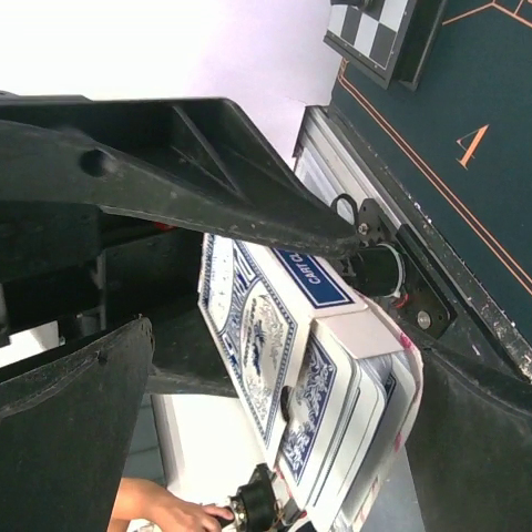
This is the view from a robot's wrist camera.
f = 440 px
Suppose the lens faces south horizontally: is the chequered board @ (366, 36) more to the west or east of the image centre?
Options: east | west
-> west
Pushing it toward the image centre, which direction does the chequered board @ (366, 36) go: right or left?
Options: right | left
-> left
